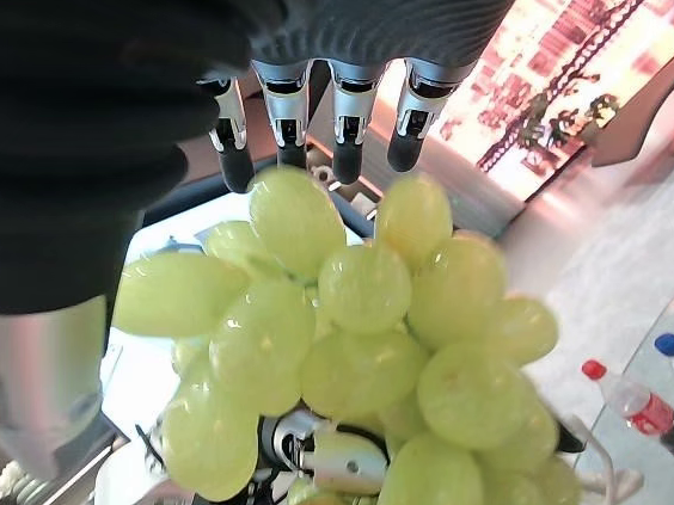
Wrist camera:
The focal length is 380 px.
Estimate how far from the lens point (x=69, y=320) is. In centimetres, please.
It's roughly 5.4 cm from the lens.

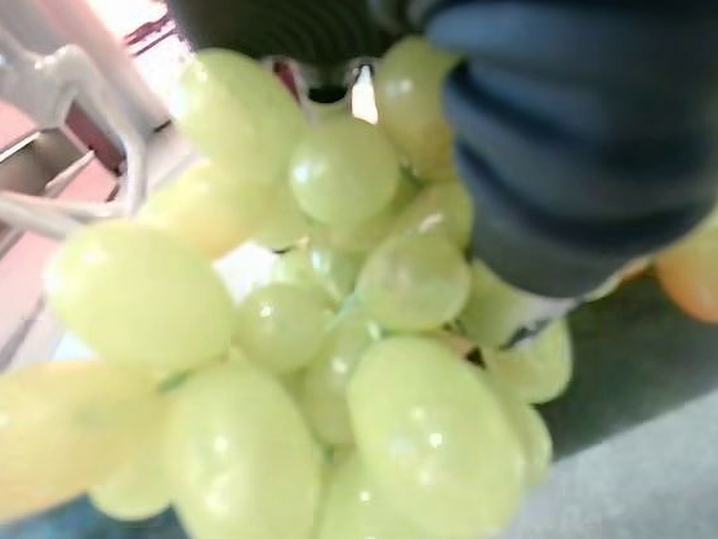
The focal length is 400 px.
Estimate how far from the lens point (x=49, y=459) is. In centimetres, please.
It's roughly 6.7 cm from the lens.

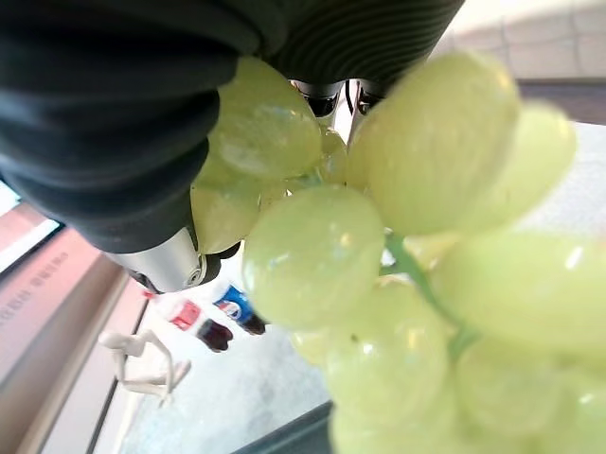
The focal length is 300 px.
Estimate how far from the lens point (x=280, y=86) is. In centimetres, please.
It's roughly 6.2 cm from the lens.

